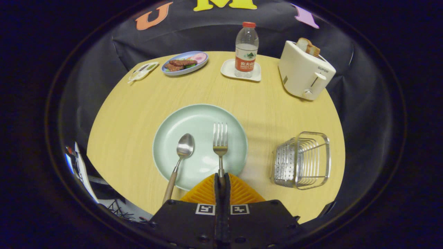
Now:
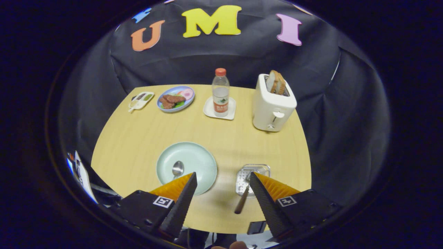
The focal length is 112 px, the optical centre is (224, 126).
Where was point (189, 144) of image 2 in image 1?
[204, 107]
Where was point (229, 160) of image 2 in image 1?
[262, 131]
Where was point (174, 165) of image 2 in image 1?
[180, 140]
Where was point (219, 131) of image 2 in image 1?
[244, 94]
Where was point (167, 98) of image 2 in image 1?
[174, 62]
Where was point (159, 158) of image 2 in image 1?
[159, 129]
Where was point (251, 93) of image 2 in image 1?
[275, 61]
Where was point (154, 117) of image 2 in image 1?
[157, 83]
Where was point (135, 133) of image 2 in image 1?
[132, 105]
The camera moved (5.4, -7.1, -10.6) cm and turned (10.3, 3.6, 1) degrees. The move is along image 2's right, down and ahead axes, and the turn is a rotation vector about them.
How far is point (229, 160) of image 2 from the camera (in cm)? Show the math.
In image 1: (262, 131)
Lens distortion: too large to triangulate
Depth by eye ~ 34.3 cm
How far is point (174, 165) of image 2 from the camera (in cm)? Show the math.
In image 1: (180, 140)
Lens distortion: too large to triangulate
Depth by eye ~ 31.6 cm
